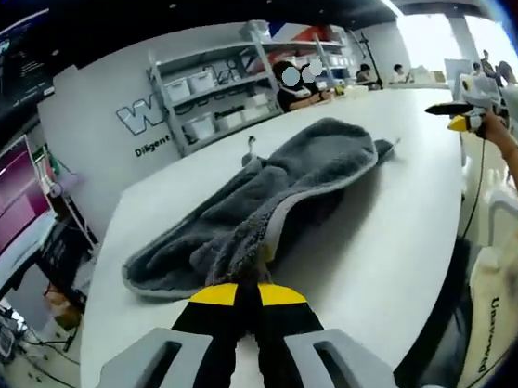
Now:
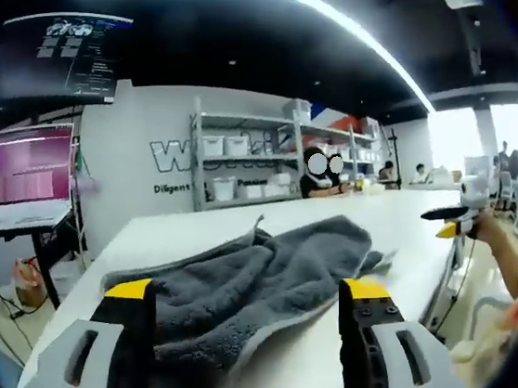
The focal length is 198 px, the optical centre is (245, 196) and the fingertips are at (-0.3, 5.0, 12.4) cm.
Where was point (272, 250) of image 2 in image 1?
[282, 167]
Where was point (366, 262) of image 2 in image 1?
[378, 150]
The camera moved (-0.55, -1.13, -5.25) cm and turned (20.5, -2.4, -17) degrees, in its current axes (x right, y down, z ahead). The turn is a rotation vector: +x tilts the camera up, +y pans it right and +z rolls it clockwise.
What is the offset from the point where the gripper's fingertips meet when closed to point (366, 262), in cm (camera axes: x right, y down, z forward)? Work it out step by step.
In image 1: (378, 150)
Lens distortion: large, but it has little effect on this depth
Without the rotation = (378, 150) rotated by (-20.5, 2.4, 17) degrees = (390, 265)
Disparity in x = 390 - 366 = 24 px
Pixels from centre = 390 - 245 = 145 px
Depth = (focal length * move right - pixels from centre * move ahead) / disparity = (198 * (-0.55) - 145 * (-5.25)) / 24 = (-108.9 - (-761.25)) / 24 = 652.35 / 24 = 27.2 cm
Right of the camera ≈ 20.2 cm
Down from the camera ≈ 11.0 cm
Offset = (right, down, depth) - fingertips = (20.2, 11.0, 27.2) - (-0.3, 5.0, 12.4) = (20.5, 6.0, 14.8) cm
Between the fingers? no
